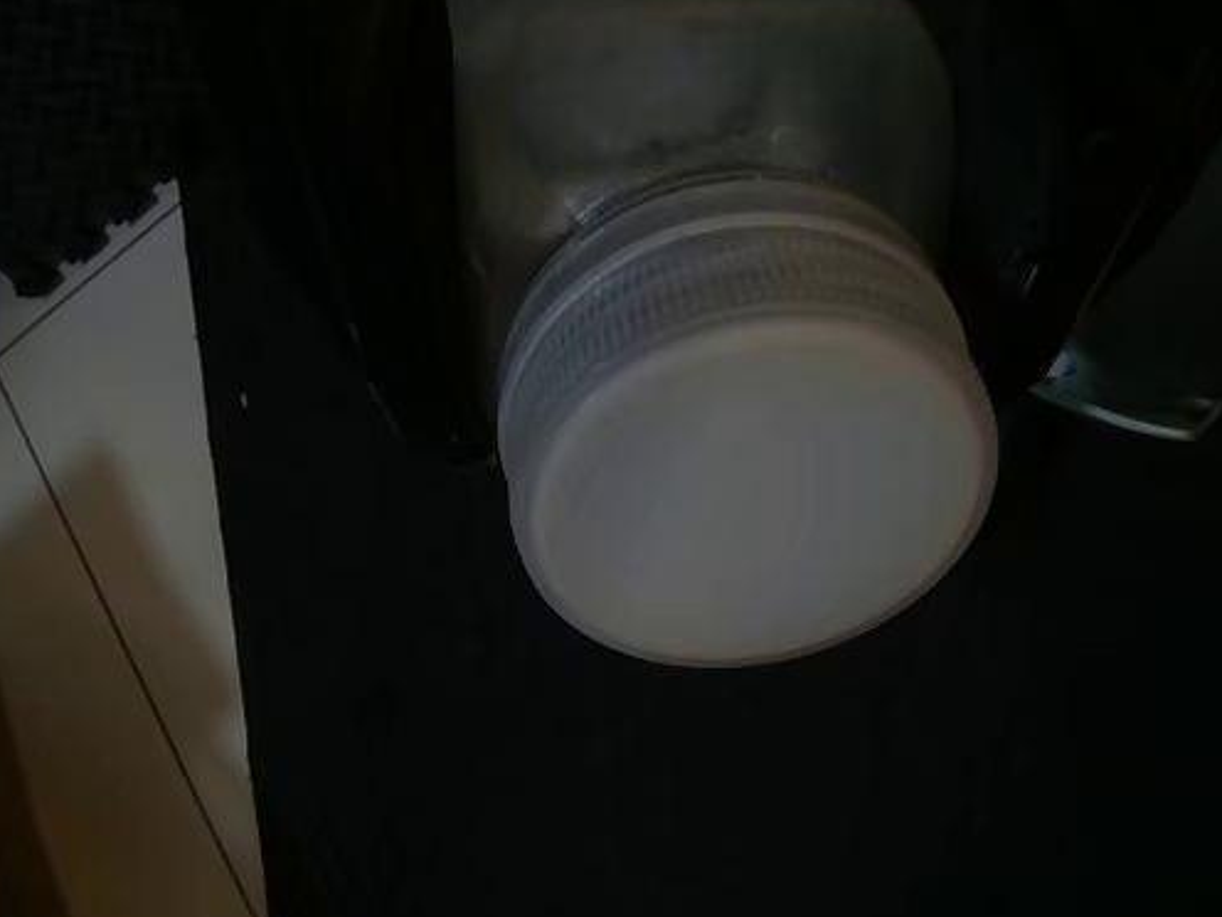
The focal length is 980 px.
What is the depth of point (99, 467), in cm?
83.1
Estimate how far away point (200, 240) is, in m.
0.790
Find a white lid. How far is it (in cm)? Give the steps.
Location: (747, 437)
Endpoints: (510, 499), (964, 348)
Span in the image = sqrt((964 - 510)**2 + (499 - 348)**2) = 478 px
True span ~ 3.2 cm
Distance from the camera = focal length * true span / span in the image = 980 * 3.2 / 478 = 6.6 cm
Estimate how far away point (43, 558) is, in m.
0.850
